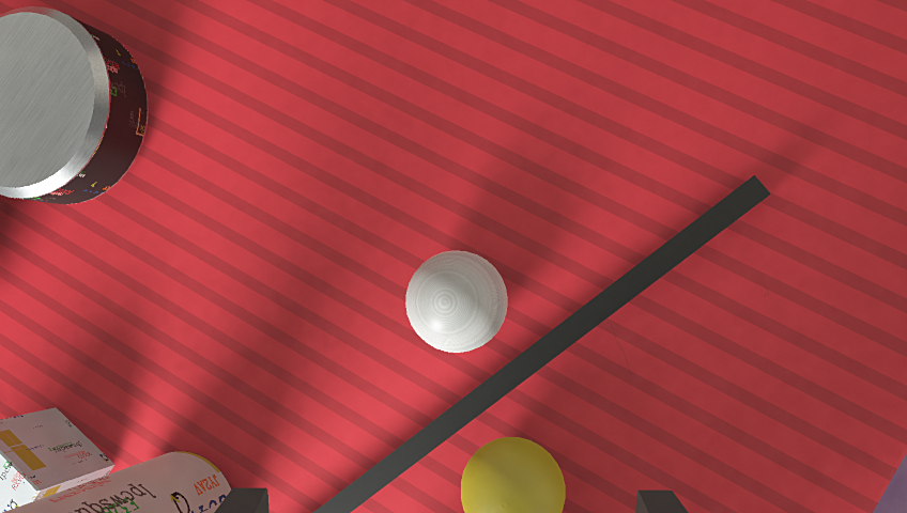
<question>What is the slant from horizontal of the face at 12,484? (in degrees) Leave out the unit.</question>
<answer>0</answer>
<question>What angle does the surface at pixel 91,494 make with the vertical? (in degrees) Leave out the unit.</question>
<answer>0</answer>
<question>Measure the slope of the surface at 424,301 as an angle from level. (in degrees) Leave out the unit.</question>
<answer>25</answer>
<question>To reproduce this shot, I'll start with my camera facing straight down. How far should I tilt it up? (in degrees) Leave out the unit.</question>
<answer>13</answer>
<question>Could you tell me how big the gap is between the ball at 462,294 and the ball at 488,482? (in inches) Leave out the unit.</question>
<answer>1.4</answer>
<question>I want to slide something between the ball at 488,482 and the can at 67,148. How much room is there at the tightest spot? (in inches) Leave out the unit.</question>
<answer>8.0</answer>
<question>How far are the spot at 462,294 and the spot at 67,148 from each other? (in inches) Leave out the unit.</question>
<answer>7.2</answer>
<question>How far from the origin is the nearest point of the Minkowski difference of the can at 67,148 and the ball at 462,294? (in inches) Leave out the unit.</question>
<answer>5.8</answer>
